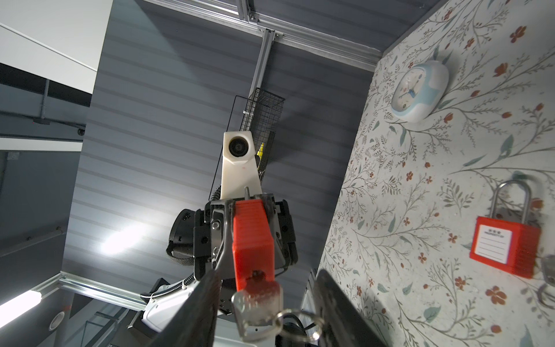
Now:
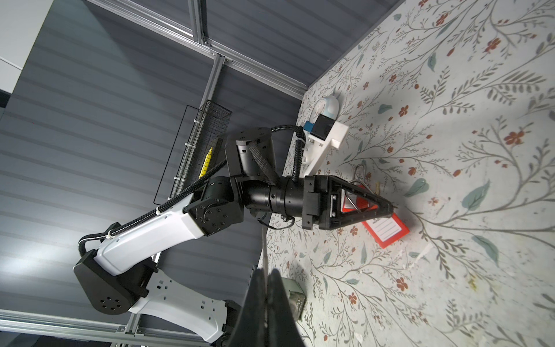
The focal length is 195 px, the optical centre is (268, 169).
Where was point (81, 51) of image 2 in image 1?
[138, 52]
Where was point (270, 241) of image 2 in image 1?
[332, 249]
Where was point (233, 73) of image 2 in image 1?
[284, 49]
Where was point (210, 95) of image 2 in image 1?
[259, 81]
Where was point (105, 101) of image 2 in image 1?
[161, 100]
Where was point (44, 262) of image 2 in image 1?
[127, 250]
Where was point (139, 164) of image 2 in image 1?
[194, 161]
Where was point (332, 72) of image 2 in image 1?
[430, 24]
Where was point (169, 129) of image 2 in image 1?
[219, 123]
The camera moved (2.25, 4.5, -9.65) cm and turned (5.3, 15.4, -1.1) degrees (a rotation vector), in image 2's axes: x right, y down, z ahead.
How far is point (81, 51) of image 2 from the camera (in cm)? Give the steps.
Same point in image 1: (138, 52)
Lens distortion: small, but non-square pixels can throw off triangulation
Estimated depth ≈ 66.5 cm
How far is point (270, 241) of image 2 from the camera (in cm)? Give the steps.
Same point in image 1: (332, 249)
Lens distortion: small
With the camera's turn undone = (332, 249) rotated by (-5.3, -15.4, 1.1) degrees = (277, 267)
Disparity in y = 267 - 241 = 26 px
Pixels from centre = 267 - 169 = 98 px
Depth = (focal length × move down - pixels from centre × move ahead) / disparity = (195 × 4.5 - 98 × (-9.65)) / 26 = (877.5 - (-945.7)) / 26 = 1823.2 / 26 = 70.1 cm
